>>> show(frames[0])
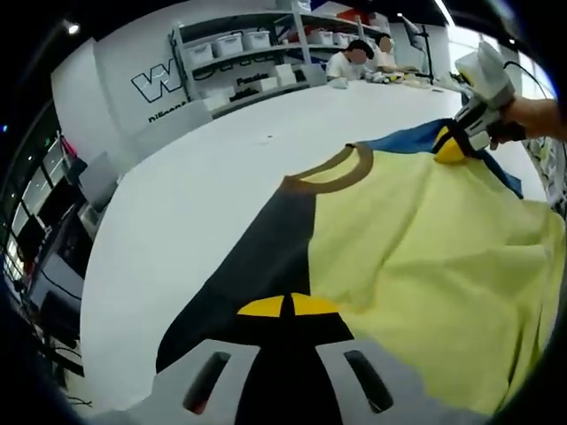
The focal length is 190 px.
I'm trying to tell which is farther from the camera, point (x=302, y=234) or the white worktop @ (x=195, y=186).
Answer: the white worktop @ (x=195, y=186)
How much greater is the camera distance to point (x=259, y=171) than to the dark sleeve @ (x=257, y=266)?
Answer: 12.5 cm
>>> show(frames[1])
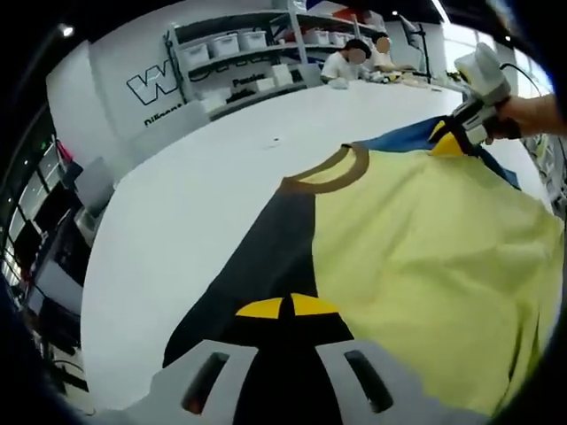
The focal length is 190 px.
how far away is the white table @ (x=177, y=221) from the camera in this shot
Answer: 22.7 cm
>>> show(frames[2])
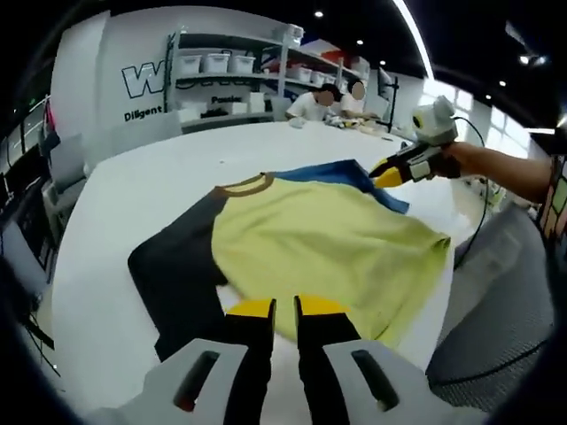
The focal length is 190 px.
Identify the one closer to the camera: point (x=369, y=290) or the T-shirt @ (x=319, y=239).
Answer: point (x=369, y=290)
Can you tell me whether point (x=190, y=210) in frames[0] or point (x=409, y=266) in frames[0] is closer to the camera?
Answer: point (x=409, y=266) in frames[0]
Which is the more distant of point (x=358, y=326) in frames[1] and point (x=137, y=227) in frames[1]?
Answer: point (x=137, y=227) in frames[1]
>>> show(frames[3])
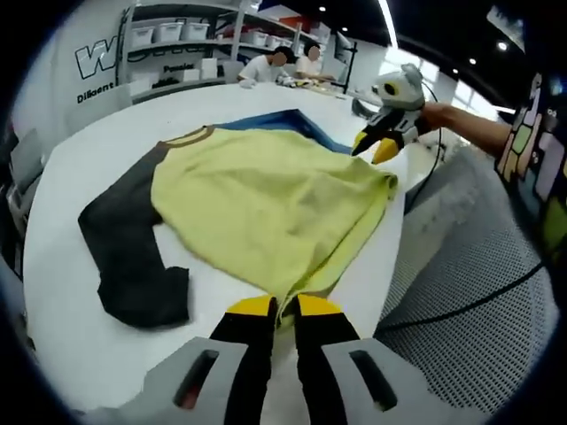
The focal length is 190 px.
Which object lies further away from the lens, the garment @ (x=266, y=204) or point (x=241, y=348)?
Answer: the garment @ (x=266, y=204)
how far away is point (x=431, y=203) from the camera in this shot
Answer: 25.1 cm
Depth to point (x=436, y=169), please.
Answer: 27.7 cm
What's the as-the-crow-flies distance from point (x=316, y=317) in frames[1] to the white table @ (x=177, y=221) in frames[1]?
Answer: 22.5 cm
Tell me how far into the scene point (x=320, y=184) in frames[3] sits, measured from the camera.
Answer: 21.2 cm
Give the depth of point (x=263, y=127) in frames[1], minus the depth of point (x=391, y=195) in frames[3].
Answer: 16.7 cm
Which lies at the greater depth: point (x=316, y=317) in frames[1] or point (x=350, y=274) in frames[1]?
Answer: point (x=350, y=274) in frames[1]
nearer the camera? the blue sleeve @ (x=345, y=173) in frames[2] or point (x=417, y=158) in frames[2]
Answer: point (x=417, y=158) in frames[2]
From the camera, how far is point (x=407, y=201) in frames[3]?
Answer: 31.0 cm
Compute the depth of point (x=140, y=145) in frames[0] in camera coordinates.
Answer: 68.8 cm
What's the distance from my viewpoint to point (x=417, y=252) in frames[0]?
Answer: 12.1 cm
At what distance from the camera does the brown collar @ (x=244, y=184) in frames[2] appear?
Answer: 38.5 cm
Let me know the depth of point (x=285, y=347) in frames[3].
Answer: 11.8 cm
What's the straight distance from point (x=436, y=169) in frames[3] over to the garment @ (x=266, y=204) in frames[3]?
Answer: 33.1 cm
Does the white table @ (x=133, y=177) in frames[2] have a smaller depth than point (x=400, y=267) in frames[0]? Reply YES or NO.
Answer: NO
